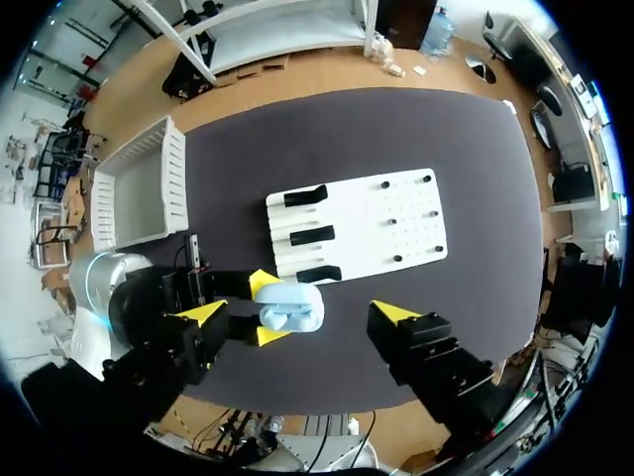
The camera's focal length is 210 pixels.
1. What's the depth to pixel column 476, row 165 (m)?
0.300
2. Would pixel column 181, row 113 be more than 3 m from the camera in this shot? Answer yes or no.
no
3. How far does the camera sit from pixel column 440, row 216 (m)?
0.308
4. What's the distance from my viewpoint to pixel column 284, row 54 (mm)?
1094
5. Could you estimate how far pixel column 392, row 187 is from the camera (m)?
0.320
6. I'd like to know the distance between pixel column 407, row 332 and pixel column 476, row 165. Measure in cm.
42.3
